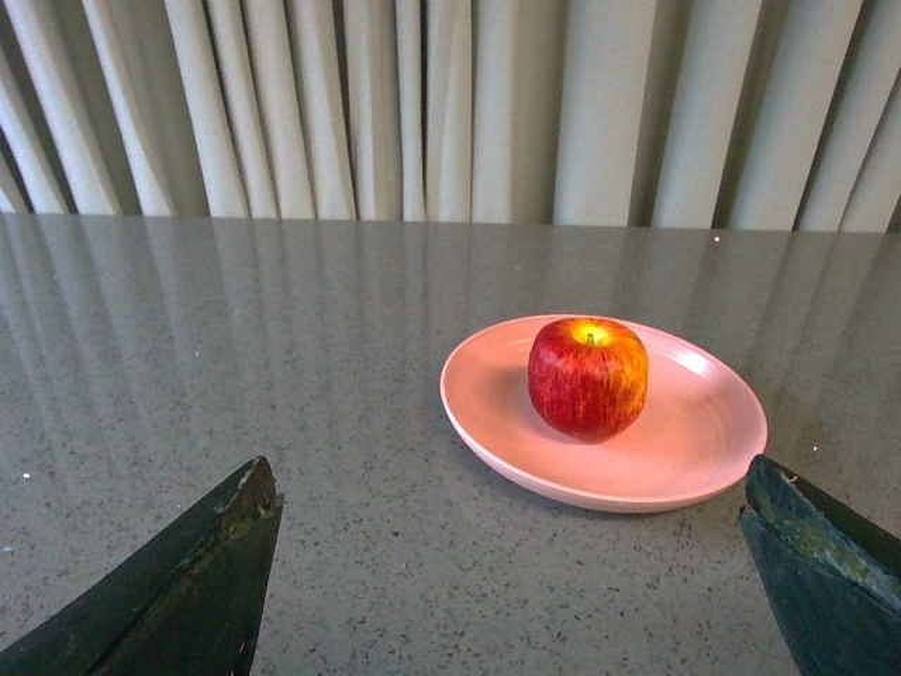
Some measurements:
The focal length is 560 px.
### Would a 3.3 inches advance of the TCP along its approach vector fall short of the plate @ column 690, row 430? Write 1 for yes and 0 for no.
1

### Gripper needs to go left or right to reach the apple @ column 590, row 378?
right

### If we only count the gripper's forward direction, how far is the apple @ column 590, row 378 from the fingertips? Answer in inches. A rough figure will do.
approx. 7 inches

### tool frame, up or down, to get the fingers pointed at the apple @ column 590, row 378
down

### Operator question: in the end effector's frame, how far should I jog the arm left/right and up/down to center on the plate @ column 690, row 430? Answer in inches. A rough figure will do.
right 6 inches, down 6 inches

